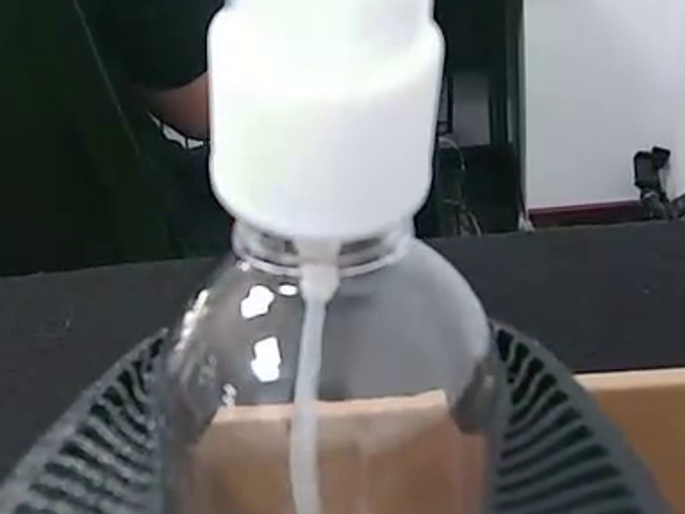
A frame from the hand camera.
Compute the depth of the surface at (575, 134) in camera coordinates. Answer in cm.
168.4 centimeters

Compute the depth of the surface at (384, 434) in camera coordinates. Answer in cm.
10.2 centimeters

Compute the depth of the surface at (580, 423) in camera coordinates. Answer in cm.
10.1 centimeters

